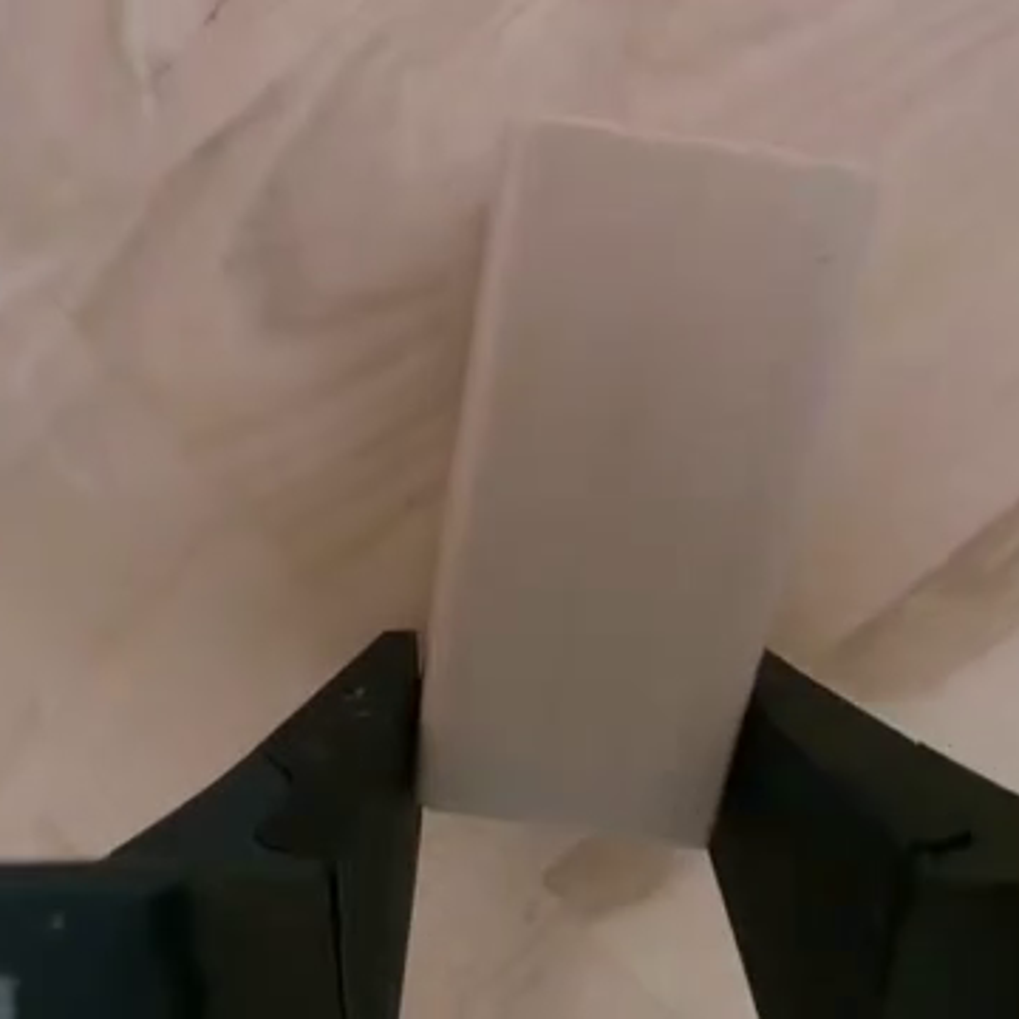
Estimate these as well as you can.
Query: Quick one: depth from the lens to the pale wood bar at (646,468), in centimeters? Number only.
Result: 8.2
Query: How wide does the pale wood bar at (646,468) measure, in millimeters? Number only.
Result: 31
